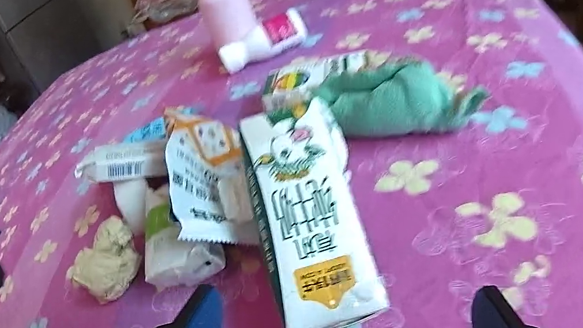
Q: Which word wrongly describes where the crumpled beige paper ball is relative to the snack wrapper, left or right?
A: right
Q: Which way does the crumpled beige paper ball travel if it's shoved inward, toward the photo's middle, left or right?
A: right
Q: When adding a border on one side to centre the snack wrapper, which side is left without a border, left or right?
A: right
